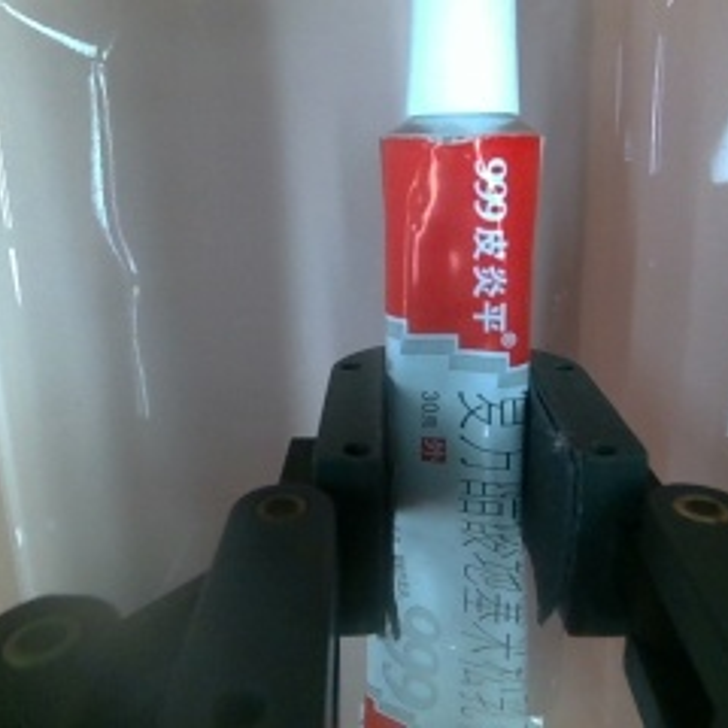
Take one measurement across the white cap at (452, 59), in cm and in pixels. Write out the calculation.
Real size: about 1.4 cm
Opposite edges: (411, 59), (517, 59)
Apparent size = 517 - 411 = 106 px
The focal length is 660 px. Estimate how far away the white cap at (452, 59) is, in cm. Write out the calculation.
Depth = focal length * real size / apparent size = 660 * 1.4 / 106 = 8.7 cm
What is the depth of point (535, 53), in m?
0.143
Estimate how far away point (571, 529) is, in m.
0.077
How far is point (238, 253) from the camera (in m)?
0.153
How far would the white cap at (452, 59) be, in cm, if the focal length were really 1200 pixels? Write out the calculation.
Depth = focal length * real size / apparent size = 1200 * 1.4 / 106 = 15.8 cm
